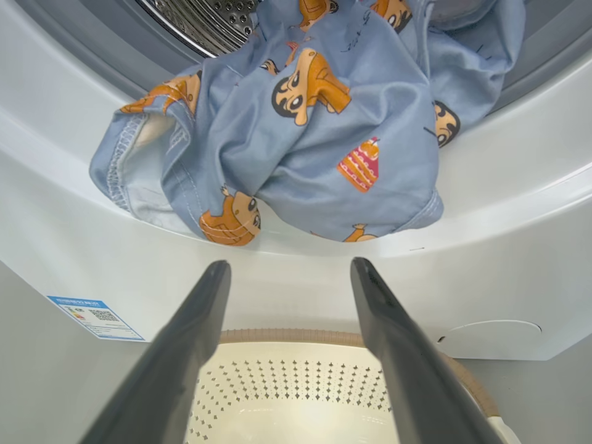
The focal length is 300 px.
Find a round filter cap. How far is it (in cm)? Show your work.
Pixel: (491, 339)
Edges: (439, 339), (536, 339)
Size in the image = 536 - 439 = 97 px
Real size ~ 10.7 cm
Depth = focal length * real size / size in the image = 300 * 10.7 / 97 = 33.1 cm
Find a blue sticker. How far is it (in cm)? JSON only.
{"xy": [95, 317], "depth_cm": 34.8}
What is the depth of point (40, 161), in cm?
19.6
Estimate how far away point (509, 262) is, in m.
0.218
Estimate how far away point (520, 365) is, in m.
0.377
